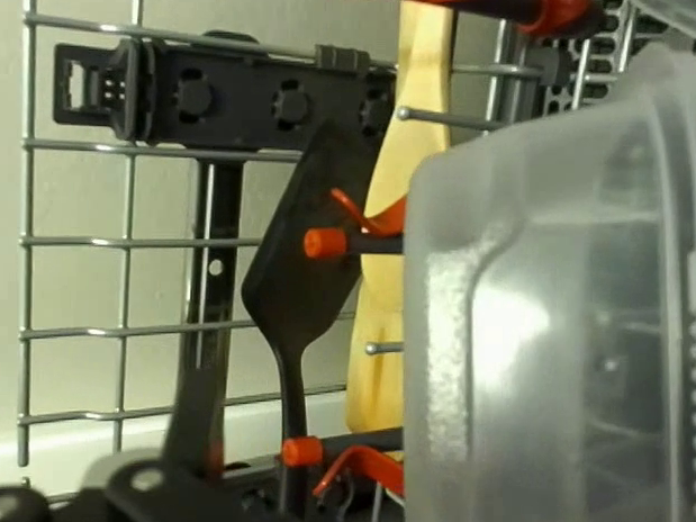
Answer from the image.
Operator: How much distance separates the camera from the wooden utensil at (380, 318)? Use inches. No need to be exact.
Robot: 16 in.
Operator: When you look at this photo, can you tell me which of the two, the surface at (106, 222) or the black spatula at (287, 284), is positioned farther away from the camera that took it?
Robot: The surface at (106, 222).
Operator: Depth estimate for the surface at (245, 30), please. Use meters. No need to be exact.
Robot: 0.51 m.
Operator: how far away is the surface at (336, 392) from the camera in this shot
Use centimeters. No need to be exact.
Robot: 47 cm.
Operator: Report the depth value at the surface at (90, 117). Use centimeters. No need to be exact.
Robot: 34 cm.
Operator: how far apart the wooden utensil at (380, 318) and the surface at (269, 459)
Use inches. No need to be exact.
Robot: 4 in.
